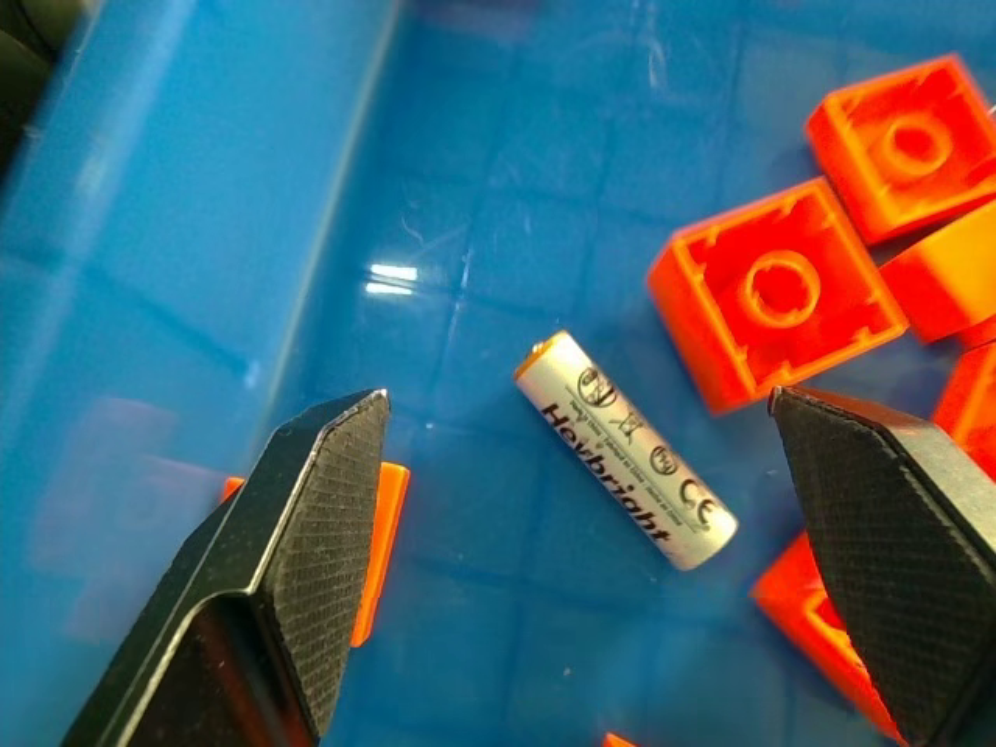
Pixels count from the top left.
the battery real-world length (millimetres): 54
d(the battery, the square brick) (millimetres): 46
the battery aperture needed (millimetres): 15
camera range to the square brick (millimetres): 128
